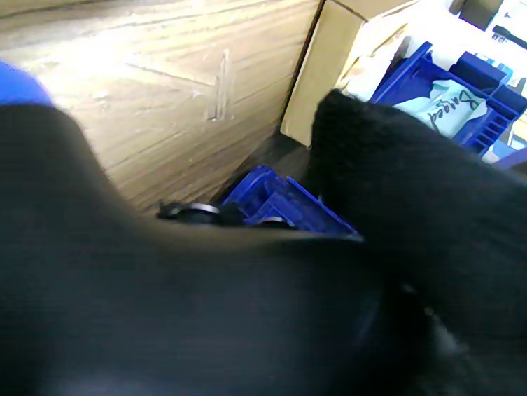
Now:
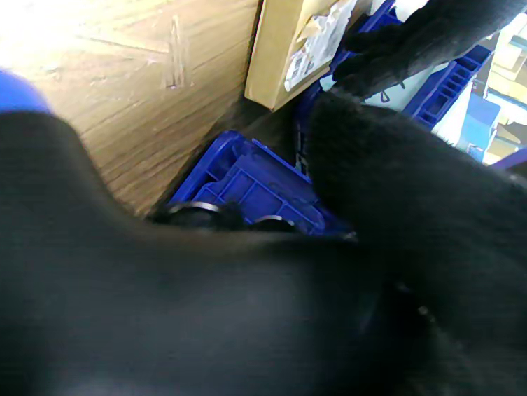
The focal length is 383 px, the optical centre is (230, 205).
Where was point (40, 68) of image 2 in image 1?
[89, 96]
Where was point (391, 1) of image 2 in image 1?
[428, 45]
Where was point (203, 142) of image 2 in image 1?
[234, 175]
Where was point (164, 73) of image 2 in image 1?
[207, 106]
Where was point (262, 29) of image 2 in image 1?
[306, 67]
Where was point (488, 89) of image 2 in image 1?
[512, 136]
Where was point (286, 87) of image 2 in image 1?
hidden
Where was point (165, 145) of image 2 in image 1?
[198, 177]
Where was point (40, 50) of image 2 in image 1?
[92, 77]
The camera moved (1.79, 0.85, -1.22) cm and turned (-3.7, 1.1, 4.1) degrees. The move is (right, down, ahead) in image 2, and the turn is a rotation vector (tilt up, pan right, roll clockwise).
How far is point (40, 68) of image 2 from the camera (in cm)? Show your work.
In image 1: (89, 96)
Lens distortion: small
Corrected for the turn = (89, 96) rotated by (3.7, -1.1, -4.1) degrees = (69, 79)
Shift in x = 69 - 40 = 29 px
Pixels from centre = 69 - 230 = -161 px
Depth = (focal length * move right - pixels from centre * move ahead) / shift = (383 * 1.79 - (-161) * (-1.22)) / 29 = (685.57 - 196.42) / 29 = 489.15 / 29 = 16.9 cm
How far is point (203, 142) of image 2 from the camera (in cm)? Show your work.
In image 1: (234, 175)
Lens distortion: small
Corrected for the turn = (234, 175) rotated by (3.7, -1.1, -4.1) degrees = (224, 150)
Shift in x = 224 - 203 = 21 px
Pixels from centre = 224 - 230 = -6 px
Depth = (focal length * move right - pixels from centre * move ahead) / shift = (383 * 1.79 - (-6) * (-1.22)) / 21 = (685.57 - 7.32) / 21 = 678.25 / 21 = 32.3 cm
